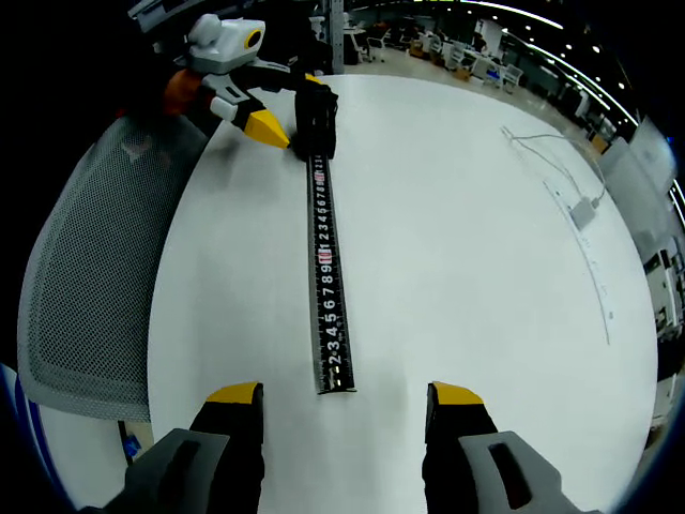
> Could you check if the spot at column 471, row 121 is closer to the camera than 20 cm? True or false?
false
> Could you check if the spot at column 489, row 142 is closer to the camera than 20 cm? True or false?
false
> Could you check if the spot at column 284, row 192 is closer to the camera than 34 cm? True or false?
true
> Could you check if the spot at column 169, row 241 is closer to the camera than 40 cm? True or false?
true
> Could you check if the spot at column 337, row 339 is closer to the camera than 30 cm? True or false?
true
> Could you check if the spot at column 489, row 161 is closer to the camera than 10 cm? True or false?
false
